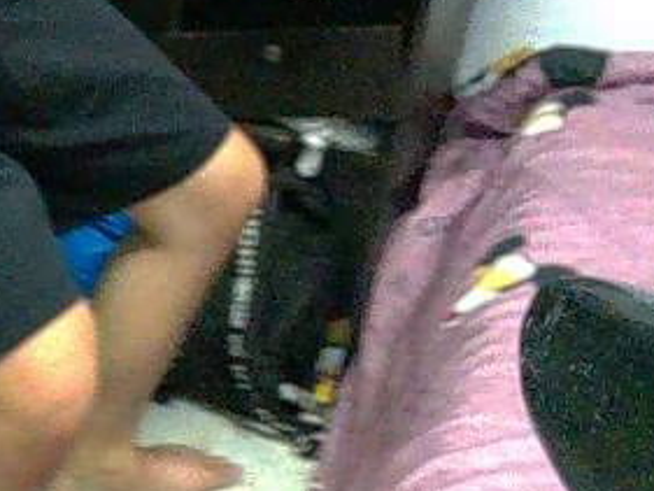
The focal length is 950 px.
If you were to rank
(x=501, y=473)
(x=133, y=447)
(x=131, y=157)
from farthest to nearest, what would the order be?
(x=133, y=447), (x=131, y=157), (x=501, y=473)

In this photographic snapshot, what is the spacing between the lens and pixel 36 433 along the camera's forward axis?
2.055 feet

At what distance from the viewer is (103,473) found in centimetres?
105.3

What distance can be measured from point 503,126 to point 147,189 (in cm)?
63.7

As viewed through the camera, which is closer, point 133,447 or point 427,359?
point 427,359

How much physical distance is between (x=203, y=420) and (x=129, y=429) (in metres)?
0.251

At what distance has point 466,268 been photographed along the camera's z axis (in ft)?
3.283

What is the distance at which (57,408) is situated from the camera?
2.065 ft

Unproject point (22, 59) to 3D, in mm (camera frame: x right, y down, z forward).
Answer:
(-261, -160, 783)

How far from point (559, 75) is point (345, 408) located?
0.538 meters

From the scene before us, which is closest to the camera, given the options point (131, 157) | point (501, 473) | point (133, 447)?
point (501, 473)

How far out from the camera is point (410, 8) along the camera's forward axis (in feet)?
3.547

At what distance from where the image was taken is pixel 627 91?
1.322m

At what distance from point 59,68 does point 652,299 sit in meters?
0.774

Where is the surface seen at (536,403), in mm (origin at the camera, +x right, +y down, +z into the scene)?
(22, 17, 106)

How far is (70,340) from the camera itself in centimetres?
63.6

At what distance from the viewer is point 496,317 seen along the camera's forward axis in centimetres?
85.6

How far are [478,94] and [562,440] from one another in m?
1.339

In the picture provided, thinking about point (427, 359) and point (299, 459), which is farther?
point (299, 459)

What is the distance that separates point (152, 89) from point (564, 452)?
0.801 m

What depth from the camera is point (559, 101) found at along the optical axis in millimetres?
1321

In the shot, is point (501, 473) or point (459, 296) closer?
point (501, 473)

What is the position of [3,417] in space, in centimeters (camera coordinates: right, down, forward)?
(-21.7, 11.6, 61.3)
